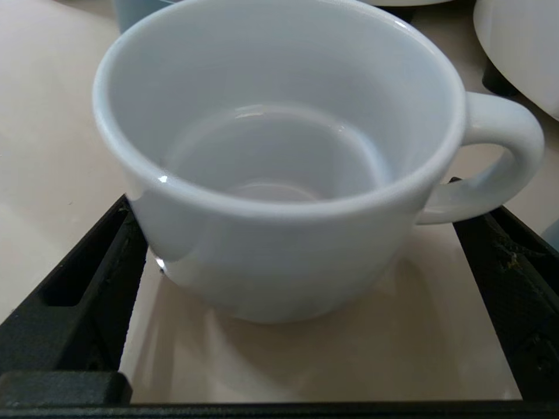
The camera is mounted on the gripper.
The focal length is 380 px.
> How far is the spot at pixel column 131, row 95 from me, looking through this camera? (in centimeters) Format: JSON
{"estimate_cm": 8.8}
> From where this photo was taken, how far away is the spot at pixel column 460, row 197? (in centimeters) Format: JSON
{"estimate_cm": 9.5}
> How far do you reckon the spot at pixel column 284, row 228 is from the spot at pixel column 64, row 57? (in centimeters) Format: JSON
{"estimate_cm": 22.4}
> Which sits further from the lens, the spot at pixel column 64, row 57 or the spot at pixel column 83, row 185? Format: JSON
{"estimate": "spot at pixel column 64, row 57"}
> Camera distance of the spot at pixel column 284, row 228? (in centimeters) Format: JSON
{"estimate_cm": 6.5}
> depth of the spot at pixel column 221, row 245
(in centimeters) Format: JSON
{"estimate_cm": 7.3}
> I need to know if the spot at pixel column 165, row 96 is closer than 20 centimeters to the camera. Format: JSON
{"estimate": true}
